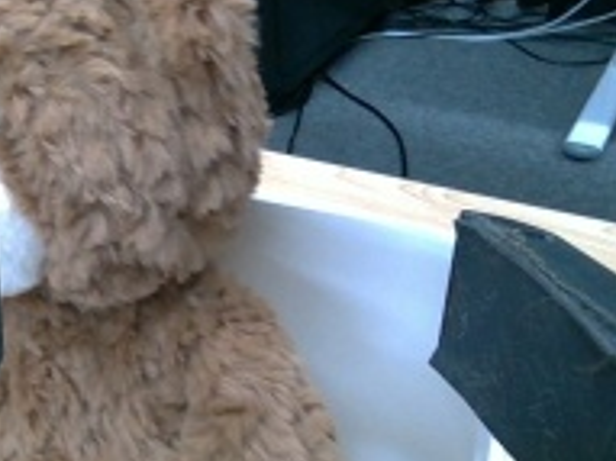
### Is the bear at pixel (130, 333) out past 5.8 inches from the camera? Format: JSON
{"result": true}

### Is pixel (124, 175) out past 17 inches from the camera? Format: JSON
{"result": false}

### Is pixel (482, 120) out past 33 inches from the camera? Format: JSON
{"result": true}

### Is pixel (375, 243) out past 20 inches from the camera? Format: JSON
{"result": false}

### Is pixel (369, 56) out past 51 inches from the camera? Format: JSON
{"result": true}

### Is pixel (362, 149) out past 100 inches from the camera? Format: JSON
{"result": false}

